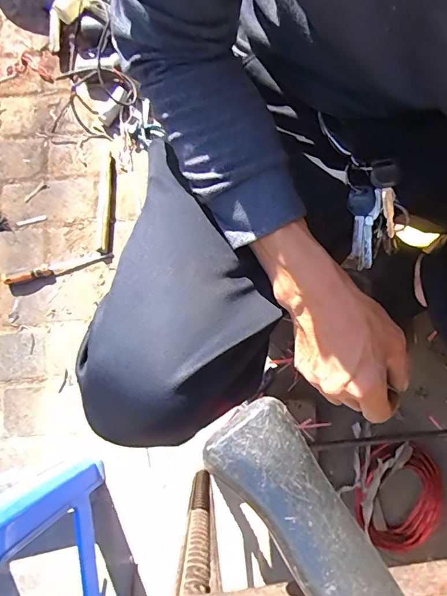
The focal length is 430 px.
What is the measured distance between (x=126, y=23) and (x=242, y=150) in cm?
12.8

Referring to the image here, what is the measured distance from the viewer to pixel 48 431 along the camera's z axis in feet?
3.217

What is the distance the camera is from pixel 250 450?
0.145 meters

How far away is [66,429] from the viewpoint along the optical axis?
0.981 metres

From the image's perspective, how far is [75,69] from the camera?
112.7 centimetres

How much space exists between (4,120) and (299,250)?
1120 millimetres

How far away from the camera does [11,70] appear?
46.08 inches

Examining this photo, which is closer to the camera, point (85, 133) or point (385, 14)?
point (385, 14)

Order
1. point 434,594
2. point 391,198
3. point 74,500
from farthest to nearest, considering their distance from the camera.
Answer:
point 74,500 → point 391,198 → point 434,594

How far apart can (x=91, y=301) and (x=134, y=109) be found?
0.509 meters

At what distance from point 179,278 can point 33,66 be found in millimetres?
1137

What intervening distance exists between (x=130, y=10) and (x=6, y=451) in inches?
38.26

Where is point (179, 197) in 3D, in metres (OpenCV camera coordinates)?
(-0.039, -0.090, 0.381)

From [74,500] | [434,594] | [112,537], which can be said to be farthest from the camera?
[112,537]

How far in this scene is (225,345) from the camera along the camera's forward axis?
1.105 feet

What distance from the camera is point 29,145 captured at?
1.133 meters

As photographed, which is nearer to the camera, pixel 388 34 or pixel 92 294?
pixel 388 34

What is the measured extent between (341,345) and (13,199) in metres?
1.034

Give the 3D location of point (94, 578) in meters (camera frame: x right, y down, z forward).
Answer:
(-0.248, 0.540, 0.820)

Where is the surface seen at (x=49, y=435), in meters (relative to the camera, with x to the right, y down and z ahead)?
(-0.400, 0.315, 0.979)

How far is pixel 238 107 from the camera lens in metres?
0.337

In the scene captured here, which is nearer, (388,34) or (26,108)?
(388,34)

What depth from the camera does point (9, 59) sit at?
3.860ft
